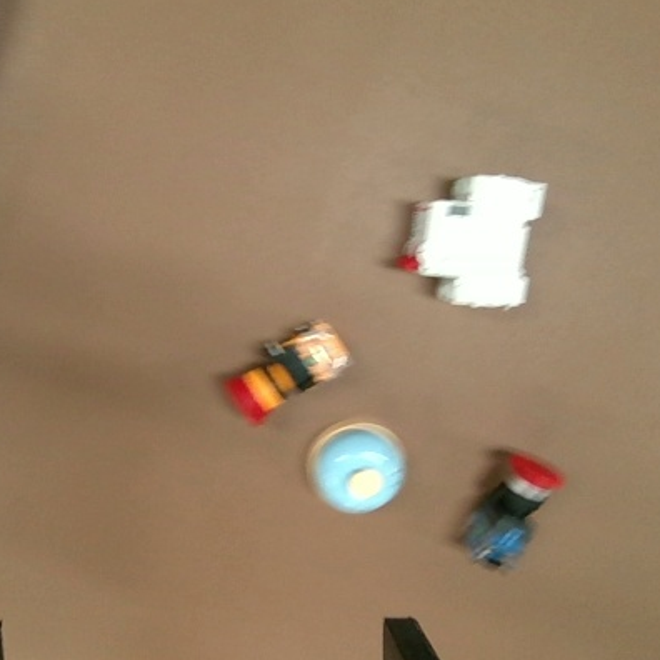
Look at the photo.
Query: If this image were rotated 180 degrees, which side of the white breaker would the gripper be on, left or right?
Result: right
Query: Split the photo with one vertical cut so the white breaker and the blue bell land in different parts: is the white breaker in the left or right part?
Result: right
